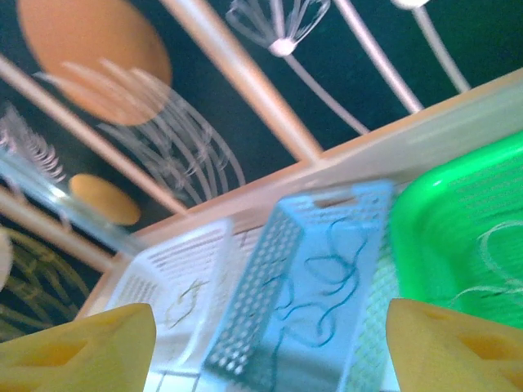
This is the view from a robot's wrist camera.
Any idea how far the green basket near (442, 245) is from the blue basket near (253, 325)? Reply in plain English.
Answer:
0.282 meters
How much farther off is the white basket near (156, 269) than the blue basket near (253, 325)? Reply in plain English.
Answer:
By about 0.278 meters.
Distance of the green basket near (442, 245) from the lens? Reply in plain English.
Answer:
About 0.350 meters.
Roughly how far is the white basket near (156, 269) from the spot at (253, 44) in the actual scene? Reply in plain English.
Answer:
Approximately 0.557 meters.
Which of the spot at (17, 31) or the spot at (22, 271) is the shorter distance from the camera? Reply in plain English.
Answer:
The spot at (17, 31), it seems.
